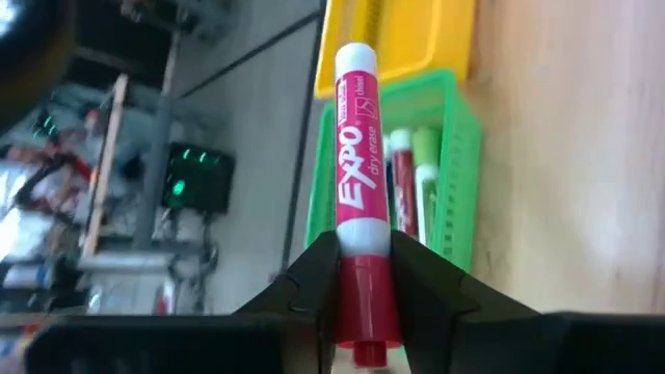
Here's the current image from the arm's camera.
Input: Along the viewing direction, how far away is pixel (130, 148)? (Unit: metres) No need to be exact.
Output: 2.6 meters.
Input: Depth estimate for pixel (275, 71), please. (Unit: metres) No need to be exact.
Output: 2.4 meters.
Input: depth check: pixel (445, 196) beyond pixel (499, 299)?
Output: Yep.
Input: dist pixel (499, 299) to pixel (275, 71)? (Unit: metres) No need to be exact.
Output: 2.5 meters.
Input: How far from the camera would you say pixel (219, 87) is? (Unit: metres) No need to be exact.
Output: 3.2 meters.
